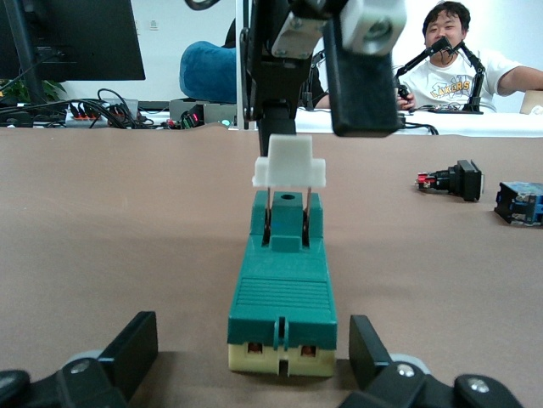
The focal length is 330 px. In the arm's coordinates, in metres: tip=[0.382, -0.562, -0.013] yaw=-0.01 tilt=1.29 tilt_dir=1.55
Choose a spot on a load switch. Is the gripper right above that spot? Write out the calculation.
Load switch: pixel (283, 294)
Going straight down, the gripper lands at: (253, 332)
Offset right in the picture ≈ 0.014 m
Offset up in the picture ≈ -0.012 m (measured parallel to the ground, though from here the point appears above the landing spot)
Picture right, in the arm's axes = (cos(yaw), sin(yaw)) = (cos(-0.01), sin(-0.01)) = (1.000, -0.010)
Picture up, in the arm's axes = (-sin(yaw), cos(yaw)) = (0.010, 1.000)
Move = offset right * picture right + offset up * picture up = 0.014 * (1.000, -0.010) + (-0.012) * (0.010, 1.000) = (0.014, -0.012) m
Goal = tip + move = (0.382, -0.562) + (0.014, -0.012) = (0.396, -0.574) m
Length of the move = sqrt(0.014^2 + (-0.012)^2) = 0.018 m
Lined up (within 0.02 m)? 0.018 < 0.02, so yes
